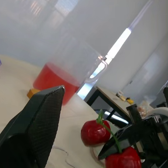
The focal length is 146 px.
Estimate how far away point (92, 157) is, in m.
0.411
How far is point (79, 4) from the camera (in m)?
0.939
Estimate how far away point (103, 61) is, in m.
0.639
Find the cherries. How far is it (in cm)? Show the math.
Location: (95, 132)
Endpoints: (81, 135), (106, 129)
Apparent span = sqrt((106 - 81)^2 + (135 - 129)^2) = 26 px
Real span ≈ 2.4 cm
Depth = focal length * real span / apparent span = 146 * 2.4 / 26 = 13.5 cm
